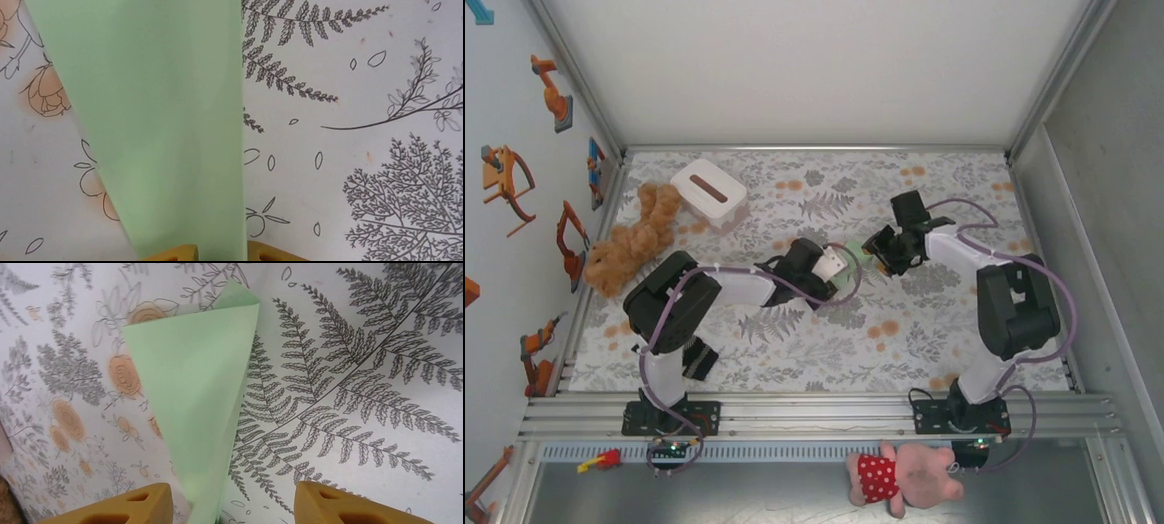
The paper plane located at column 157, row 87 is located 57 mm from the end effector's fingertips.
